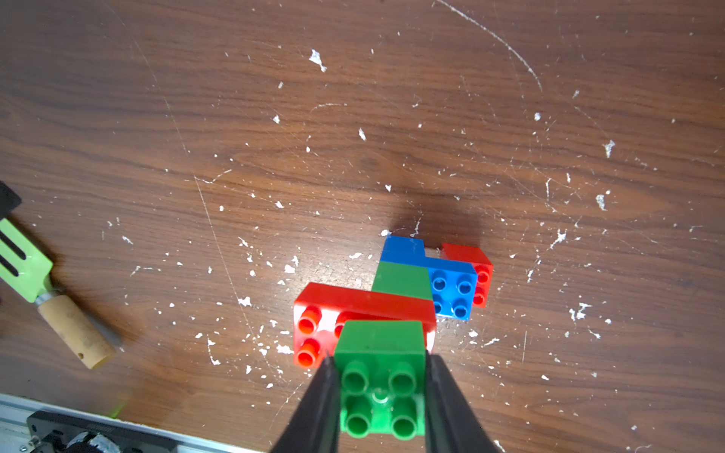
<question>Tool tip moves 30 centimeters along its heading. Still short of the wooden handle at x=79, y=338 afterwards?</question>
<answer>No.</answer>
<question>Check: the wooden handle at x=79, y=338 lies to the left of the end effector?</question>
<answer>Yes.</answer>
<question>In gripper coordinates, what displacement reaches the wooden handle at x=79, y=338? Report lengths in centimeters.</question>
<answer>Move the gripper 30.4 centimeters to the left, 12.2 centimeters down and 12.0 centimeters forward.</answer>
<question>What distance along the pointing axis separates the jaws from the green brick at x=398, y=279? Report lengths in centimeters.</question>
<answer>The green brick at x=398, y=279 is 5.4 centimeters ahead.</answer>
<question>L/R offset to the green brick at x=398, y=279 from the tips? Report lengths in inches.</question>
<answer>Estimate: 0.5 inches to the right.</answer>
